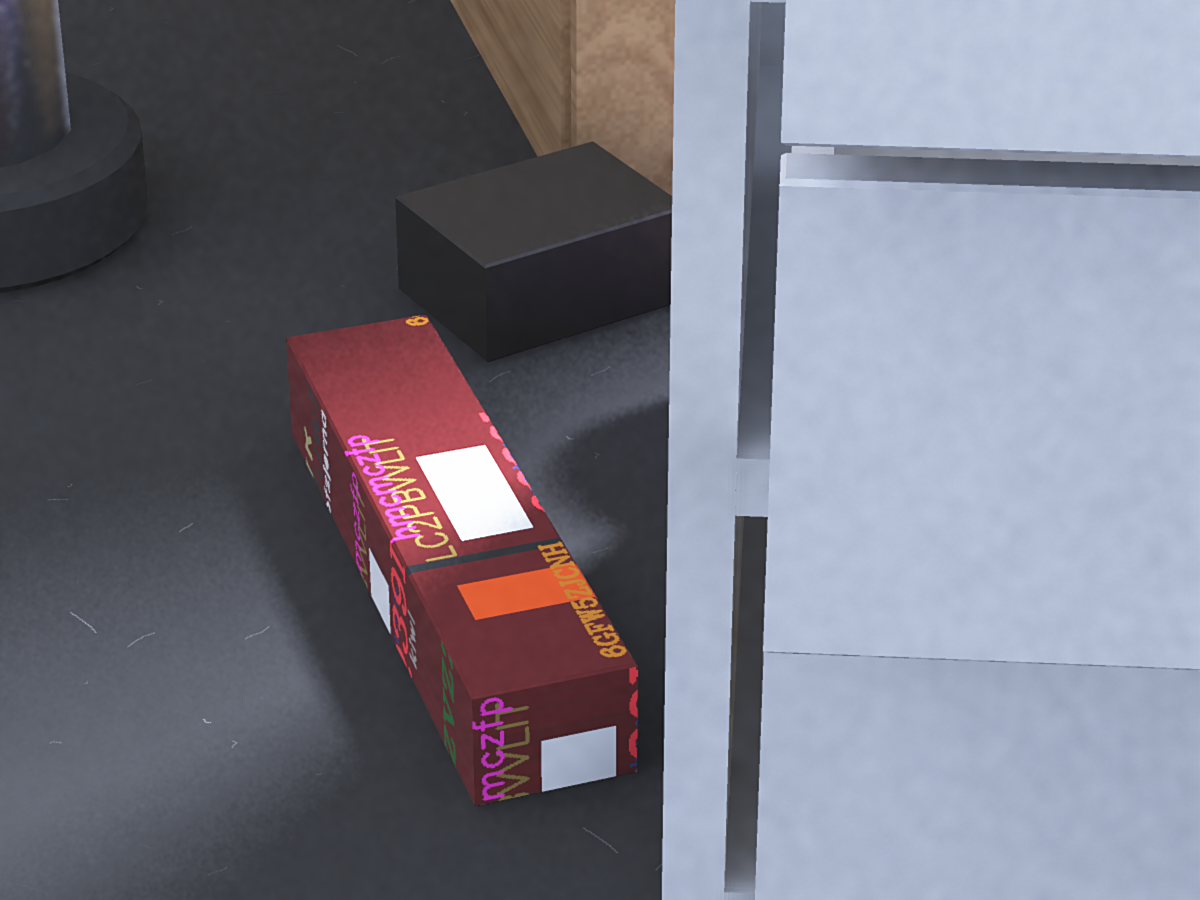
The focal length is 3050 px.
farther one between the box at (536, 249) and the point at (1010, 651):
the box at (536, 249)
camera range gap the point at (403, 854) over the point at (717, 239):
125 mm
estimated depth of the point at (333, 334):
895 mm
